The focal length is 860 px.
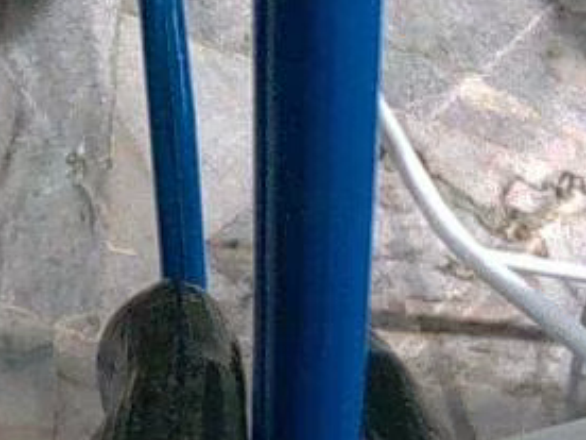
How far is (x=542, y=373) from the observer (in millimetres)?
1135

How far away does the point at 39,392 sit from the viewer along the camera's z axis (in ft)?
2.436

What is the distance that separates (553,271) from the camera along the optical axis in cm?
93.9

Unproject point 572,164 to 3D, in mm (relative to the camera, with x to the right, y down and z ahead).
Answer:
(345, -66, 1151)

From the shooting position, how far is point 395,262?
0.985 m

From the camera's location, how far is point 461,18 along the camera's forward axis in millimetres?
1030

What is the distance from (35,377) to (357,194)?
735 millimetres

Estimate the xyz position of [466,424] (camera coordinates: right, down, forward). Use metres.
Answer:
(0.204, 0.246, 1.058)

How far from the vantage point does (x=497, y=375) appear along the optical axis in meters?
1.088

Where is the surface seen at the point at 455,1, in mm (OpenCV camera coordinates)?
(178, -243, 1024)

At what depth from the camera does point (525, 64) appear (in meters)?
1.094

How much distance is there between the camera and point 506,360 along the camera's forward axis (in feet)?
3.592

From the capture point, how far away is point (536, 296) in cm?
78.2
